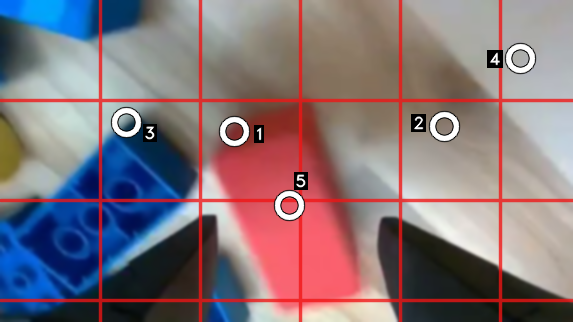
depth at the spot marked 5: 4.7 inches
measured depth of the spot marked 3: 5.7 inches
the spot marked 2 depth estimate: 5.3 inches
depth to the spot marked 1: 5.2 inches
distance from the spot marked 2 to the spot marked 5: 2.3 inches
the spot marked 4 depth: 4.9 inches
